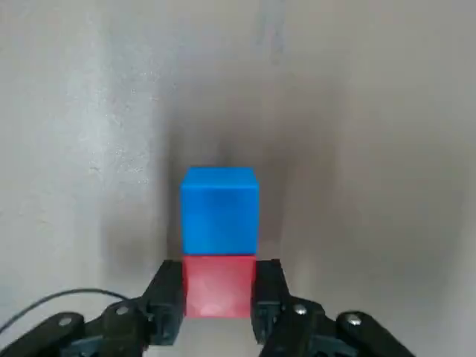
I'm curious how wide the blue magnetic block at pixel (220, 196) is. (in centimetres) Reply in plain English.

The blue magnetic block at pixel (220, 196) is roughly 3.3 centimeters across.

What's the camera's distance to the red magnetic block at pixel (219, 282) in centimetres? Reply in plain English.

The distance between the lens and the red magnetic block at pixel (219, 282) is 12.8 centimeters.

